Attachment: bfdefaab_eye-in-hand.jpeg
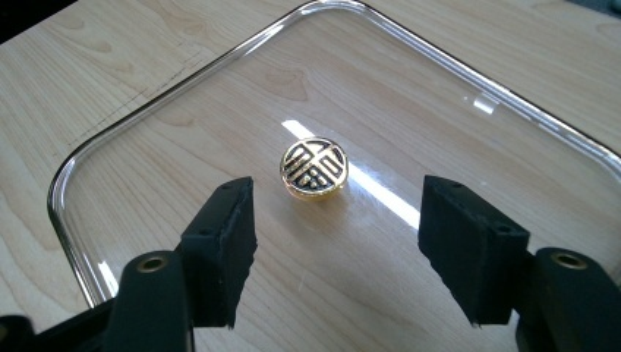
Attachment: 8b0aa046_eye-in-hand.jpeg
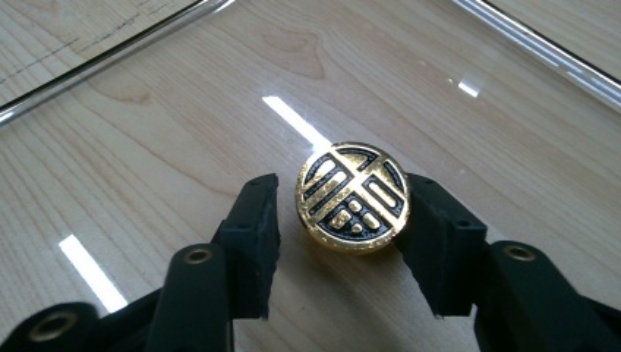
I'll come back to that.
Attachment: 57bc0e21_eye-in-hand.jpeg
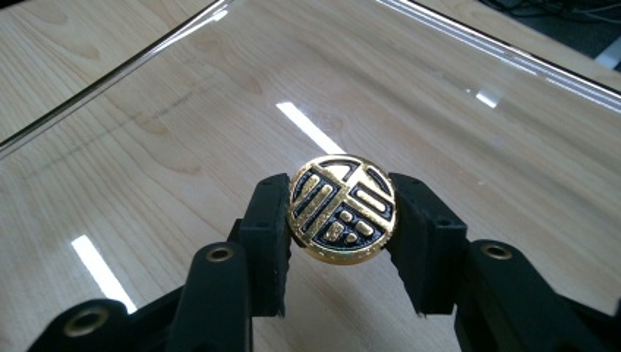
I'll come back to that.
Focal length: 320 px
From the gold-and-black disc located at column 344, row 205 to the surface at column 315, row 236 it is 1.2cm.
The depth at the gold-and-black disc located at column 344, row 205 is 9.0cm.
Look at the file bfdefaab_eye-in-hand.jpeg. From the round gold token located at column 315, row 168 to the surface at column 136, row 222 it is 10.9cm.
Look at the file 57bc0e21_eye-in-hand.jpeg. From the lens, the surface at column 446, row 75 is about 20.3cm away.
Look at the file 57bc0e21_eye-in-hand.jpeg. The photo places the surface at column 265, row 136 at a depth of 17.4cm.
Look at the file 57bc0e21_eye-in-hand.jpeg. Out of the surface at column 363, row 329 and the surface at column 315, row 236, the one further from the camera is the surface at column 363, row 329.
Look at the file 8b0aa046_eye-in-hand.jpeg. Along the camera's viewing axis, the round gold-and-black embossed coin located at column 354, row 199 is 8.5cm out.
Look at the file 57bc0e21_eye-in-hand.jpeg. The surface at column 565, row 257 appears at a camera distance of 14.4cm.
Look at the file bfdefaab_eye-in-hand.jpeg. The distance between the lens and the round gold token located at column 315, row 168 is 15.1cm.
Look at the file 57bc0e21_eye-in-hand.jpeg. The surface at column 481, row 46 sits 22.0cm from the camera.
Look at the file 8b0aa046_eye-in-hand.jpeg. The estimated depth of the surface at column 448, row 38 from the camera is 15.4cm.
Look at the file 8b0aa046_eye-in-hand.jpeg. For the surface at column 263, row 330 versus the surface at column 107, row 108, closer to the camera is the surface at column 263, row 330.
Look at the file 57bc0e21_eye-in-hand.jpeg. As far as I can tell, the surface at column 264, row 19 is 22.8cm from the camera.
